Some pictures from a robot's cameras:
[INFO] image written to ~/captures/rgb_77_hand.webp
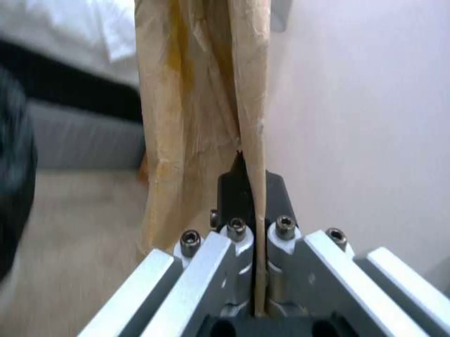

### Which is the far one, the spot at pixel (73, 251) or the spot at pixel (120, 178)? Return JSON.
{"answer": "spot at pixel (120, 178)"}

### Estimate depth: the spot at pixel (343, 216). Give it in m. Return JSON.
{"answer_m": 0.985}

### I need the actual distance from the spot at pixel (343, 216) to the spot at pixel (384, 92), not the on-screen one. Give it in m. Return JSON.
{"answer_m": 0.424}

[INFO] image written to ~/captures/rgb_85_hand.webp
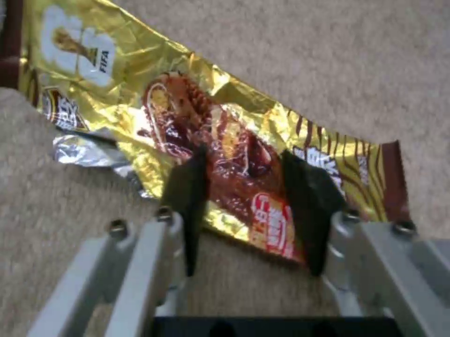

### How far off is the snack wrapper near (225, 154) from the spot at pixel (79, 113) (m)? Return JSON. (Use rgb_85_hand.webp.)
{"answer_m": 0.084}

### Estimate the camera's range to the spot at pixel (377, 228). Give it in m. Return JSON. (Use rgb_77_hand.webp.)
{"answer_m": 0.924}

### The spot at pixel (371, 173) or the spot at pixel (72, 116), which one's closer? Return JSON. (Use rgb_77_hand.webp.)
{"answer": "spot at pixel (72, 116)"}

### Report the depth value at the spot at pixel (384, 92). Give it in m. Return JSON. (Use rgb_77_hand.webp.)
{"answer_m": 0.937}

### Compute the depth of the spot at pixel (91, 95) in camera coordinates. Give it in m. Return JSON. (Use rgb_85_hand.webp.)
{"answer_m": 0.129}

